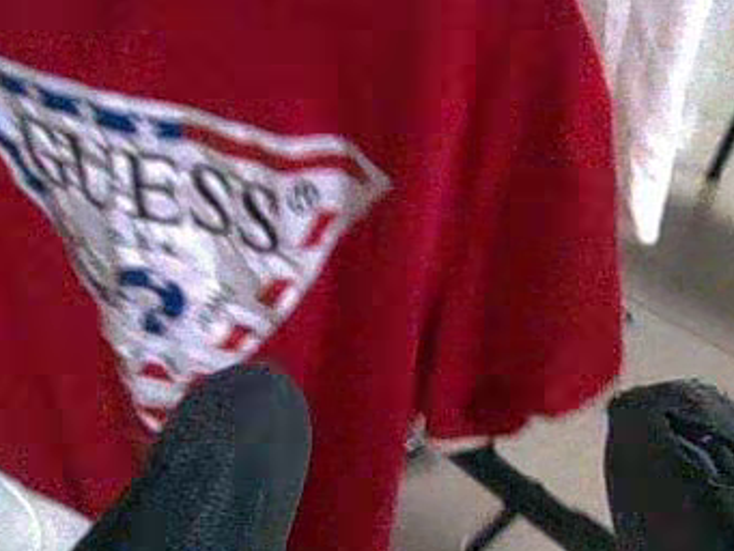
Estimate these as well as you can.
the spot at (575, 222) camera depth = 33.6 cm
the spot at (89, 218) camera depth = 43.5 cm
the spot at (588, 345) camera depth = 36.9 cm
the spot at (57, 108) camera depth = 39.8 cm
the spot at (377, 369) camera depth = 42.0 cm
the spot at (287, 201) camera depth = 38.5 cm
